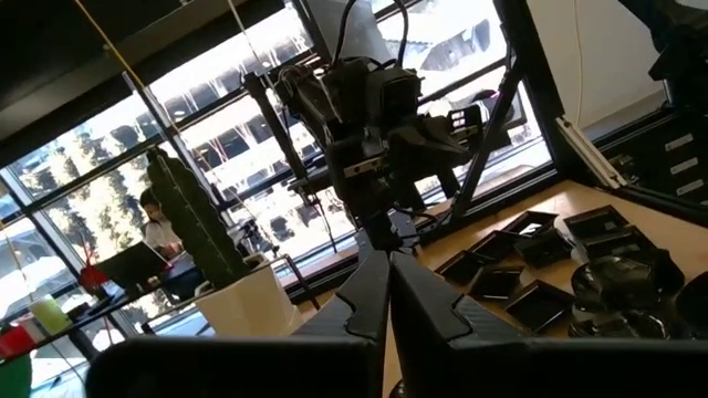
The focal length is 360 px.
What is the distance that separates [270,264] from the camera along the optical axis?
0.591 m

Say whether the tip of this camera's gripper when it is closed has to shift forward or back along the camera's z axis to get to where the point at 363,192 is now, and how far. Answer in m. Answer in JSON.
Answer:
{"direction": "forward", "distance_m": 0.286}

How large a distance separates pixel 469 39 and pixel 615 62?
1045 mm

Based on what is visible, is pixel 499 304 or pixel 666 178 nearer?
pixel 499 304

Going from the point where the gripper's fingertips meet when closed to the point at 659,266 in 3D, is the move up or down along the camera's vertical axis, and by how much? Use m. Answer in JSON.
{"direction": "down", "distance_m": 0.042}

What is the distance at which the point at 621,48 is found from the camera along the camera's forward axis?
2270 millimetres

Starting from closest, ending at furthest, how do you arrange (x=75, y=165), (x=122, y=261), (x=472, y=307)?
1. (x=472, y=307)
2. (x=122, y=261)
3. (x=75, y=165)

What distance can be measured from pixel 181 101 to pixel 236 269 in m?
2.954

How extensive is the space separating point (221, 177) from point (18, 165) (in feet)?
5.817

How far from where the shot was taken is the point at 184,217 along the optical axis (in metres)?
0.533

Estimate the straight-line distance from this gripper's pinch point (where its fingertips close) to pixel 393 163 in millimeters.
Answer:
288

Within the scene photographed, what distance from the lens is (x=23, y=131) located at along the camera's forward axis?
2925 millimetres

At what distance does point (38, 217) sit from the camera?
3267 millimetres

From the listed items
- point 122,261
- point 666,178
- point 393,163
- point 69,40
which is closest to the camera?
point 393,163

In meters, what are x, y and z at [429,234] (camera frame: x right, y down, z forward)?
(0.136, 0.061, 0.670)

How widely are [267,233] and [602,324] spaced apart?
324.3cm

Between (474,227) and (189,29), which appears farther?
(189,29)

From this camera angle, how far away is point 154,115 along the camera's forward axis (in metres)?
3.031

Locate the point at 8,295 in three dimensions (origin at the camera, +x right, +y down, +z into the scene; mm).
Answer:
(-3244, 867, 3297)

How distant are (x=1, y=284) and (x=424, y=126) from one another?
4.500 m

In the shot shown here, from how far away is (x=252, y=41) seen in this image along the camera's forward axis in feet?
9.477

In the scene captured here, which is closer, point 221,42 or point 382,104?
point 382,104

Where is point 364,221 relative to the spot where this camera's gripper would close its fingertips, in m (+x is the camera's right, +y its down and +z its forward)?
(0.003, 0.016, 0.549)

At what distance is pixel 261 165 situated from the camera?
3211mm

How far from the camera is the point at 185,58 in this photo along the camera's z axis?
2829 millimetres

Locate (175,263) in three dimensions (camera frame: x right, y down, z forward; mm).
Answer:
(-1112, 374, 2175)

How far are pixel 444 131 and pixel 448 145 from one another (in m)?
0.034
